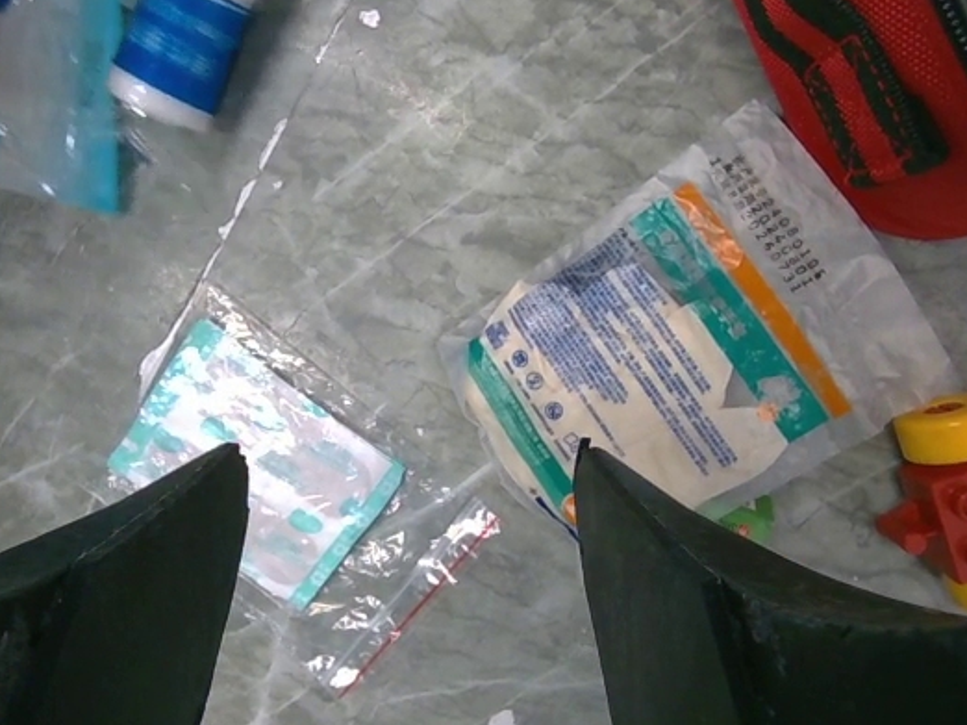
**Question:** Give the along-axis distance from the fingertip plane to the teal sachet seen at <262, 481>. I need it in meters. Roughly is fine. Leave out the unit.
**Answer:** 0.05

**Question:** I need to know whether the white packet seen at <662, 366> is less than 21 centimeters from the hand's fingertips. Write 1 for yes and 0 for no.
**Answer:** 1

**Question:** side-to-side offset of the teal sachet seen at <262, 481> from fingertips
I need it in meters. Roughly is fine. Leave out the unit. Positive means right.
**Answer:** -0.06

